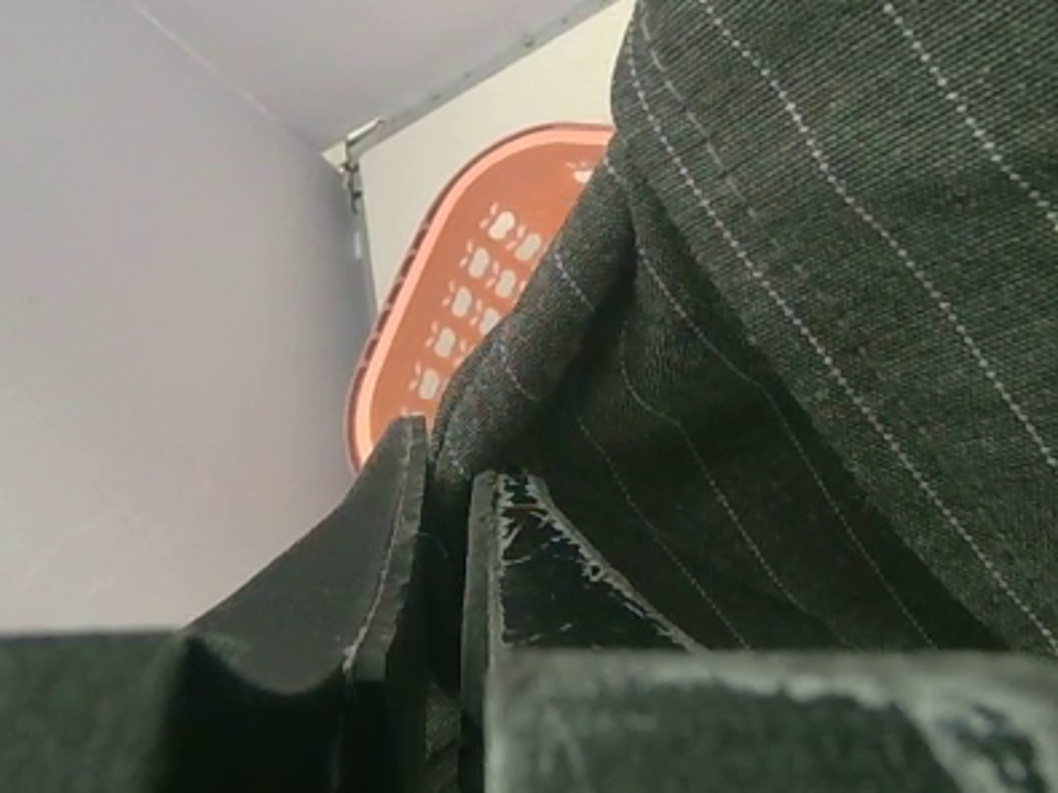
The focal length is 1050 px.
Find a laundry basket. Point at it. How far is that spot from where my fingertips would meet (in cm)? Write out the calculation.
Where the fingertips would meet: pixel (462, 434), depth ≈ 14.8 cm
Laundry basket: pixel (496, 215), depth ≈ 53.0 cm
Forward = object depth - fingertip depth = 53.0 - 14.8 = 38.2 cm
Right of the fingertips ≈ -0.4 cm
Down from the fingertips ≈ -4.7 cm
Straight-line distance = √(forward² + right² + down²) = √(38.2² + (-0.4)² + (-4.7)²) = 38.5 cm
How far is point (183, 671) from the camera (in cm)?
3.7
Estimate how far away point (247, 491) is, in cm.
61.1
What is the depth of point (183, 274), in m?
0.653
